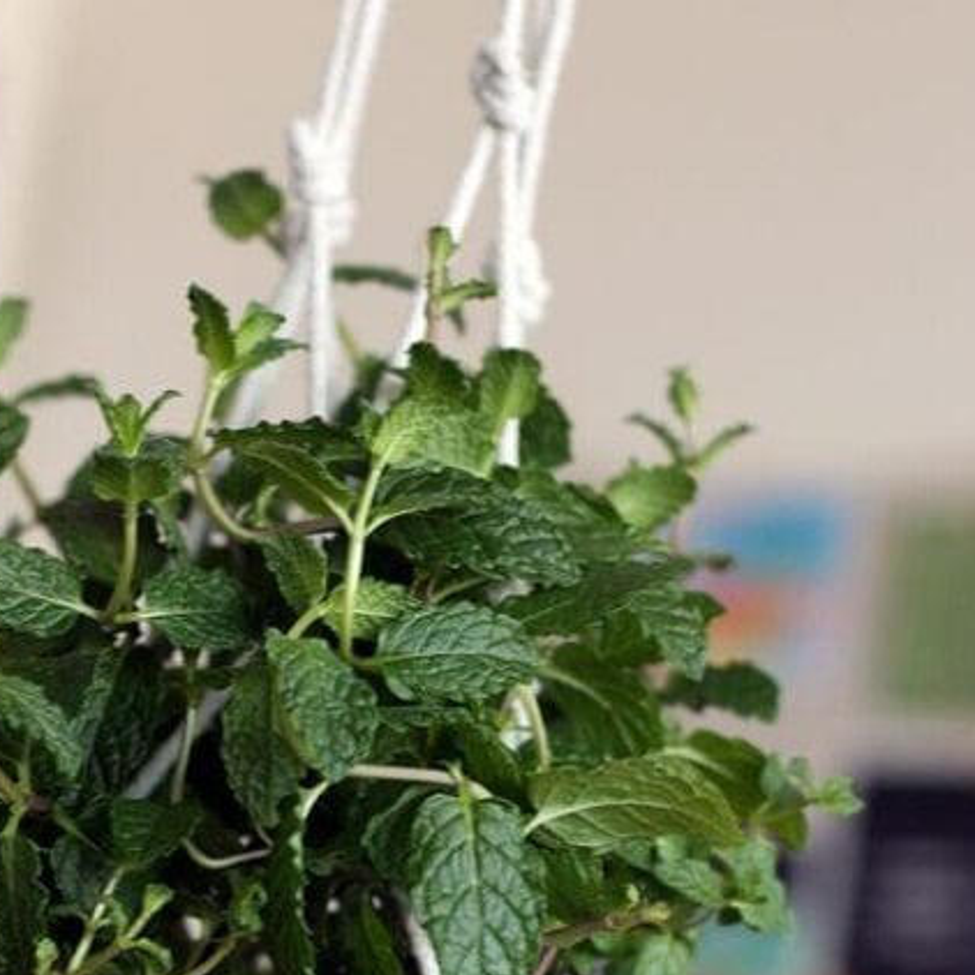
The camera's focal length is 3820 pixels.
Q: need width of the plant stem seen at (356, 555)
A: around 0.3 cm
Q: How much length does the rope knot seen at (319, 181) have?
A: around 2.3 cm
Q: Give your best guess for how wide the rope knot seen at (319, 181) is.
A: around 1.0 cm
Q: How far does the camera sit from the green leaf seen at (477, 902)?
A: around 56.8 cm
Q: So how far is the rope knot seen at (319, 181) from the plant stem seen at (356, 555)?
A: around 10.5 cm
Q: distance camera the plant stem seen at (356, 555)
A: around 58.4 cm
